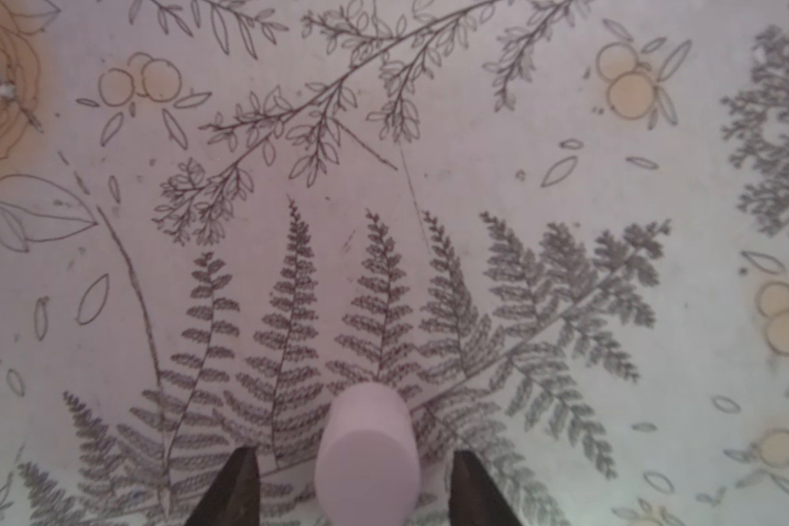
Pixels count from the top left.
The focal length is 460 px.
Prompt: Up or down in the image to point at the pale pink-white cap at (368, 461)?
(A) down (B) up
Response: B

